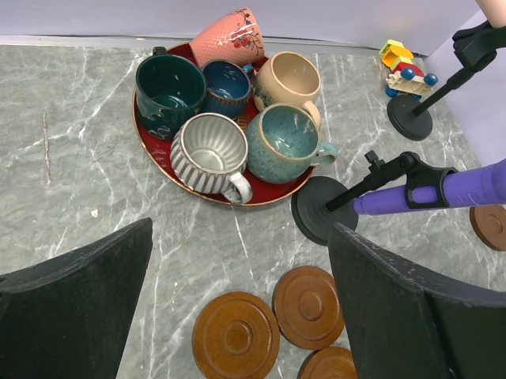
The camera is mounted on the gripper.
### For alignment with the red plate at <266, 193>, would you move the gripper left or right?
Right, judging by the image.

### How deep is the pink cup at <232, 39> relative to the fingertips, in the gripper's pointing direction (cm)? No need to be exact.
The pink cup at <232, 39>: 39 centimeters.

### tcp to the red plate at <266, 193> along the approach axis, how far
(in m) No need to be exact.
Still 0.21 meters.

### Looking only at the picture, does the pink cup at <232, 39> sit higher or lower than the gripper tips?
The pink cup at <232, 39> is higher in the picture.

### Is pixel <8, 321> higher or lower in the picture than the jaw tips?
Pixel <8, 321> is lower in the picture.

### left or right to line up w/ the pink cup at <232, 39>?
My answer: left.

